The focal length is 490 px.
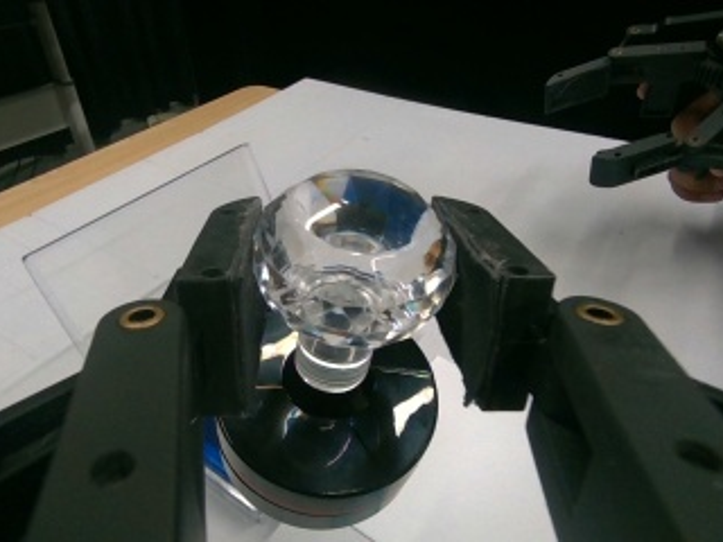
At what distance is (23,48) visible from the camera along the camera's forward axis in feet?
4.462

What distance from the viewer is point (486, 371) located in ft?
0.296

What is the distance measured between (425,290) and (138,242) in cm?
18.8

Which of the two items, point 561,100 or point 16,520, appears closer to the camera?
point 16,520

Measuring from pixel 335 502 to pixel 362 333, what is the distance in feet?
0.138

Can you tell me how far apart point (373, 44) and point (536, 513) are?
3.590ft

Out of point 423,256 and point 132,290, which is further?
point 132,290

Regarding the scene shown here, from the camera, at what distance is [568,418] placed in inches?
3.01

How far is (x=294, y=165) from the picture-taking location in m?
0.455

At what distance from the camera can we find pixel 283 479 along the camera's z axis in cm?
10.3

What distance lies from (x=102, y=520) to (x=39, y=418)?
32 mm

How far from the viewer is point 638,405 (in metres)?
0.061

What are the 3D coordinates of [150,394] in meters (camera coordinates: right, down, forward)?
(-0.026, 0.015, 0.059)

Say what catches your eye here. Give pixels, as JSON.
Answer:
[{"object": "faceted clear knob", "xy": [355, 256]}]

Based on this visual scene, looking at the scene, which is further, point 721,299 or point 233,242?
point 721,299

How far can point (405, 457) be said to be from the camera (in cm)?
11.0

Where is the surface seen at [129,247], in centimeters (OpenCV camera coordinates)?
(-11.3, -1.2, 23.0)

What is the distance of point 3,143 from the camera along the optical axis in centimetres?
140.3
